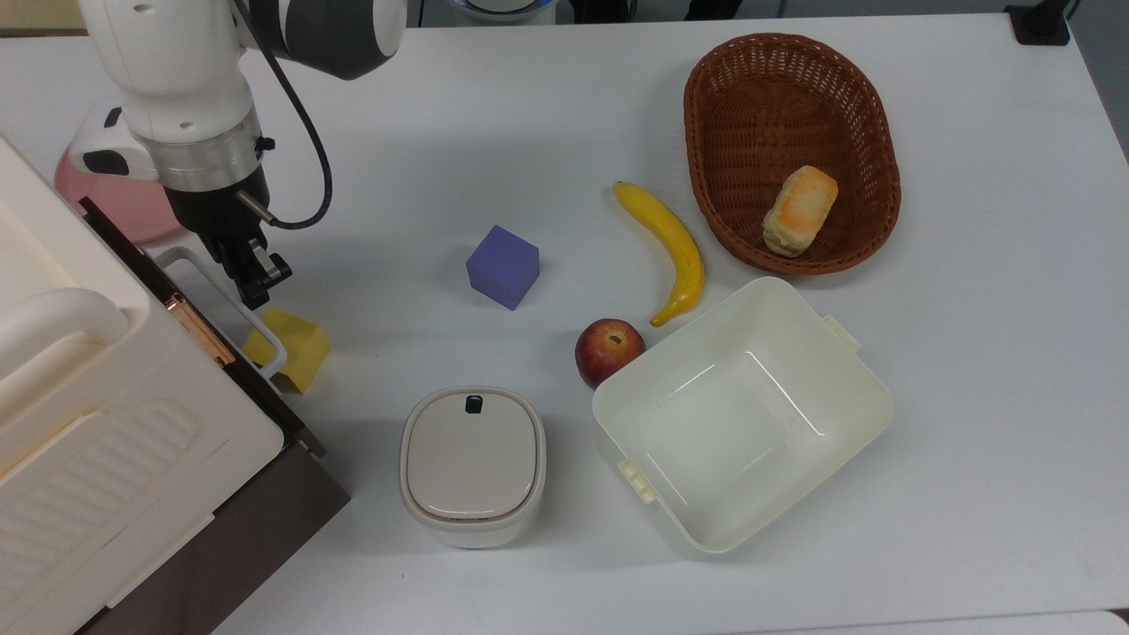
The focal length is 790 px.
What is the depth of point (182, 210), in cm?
60.2
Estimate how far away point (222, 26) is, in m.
0.504
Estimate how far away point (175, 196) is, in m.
0.590
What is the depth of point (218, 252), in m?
0.680
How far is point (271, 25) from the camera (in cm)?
54.0
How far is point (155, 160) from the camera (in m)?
0.552
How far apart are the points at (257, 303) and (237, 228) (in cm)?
12.4
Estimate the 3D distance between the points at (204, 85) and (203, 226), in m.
0.134
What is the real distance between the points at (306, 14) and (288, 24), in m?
0.018
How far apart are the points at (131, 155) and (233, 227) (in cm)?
9.0
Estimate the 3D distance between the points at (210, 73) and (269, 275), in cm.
18.9
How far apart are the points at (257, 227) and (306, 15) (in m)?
0.185
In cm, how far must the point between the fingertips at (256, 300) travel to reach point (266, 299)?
1.8
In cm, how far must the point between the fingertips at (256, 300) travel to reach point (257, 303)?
2.0
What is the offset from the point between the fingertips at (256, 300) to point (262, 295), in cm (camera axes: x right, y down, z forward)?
1.3, -0.4, -1.9
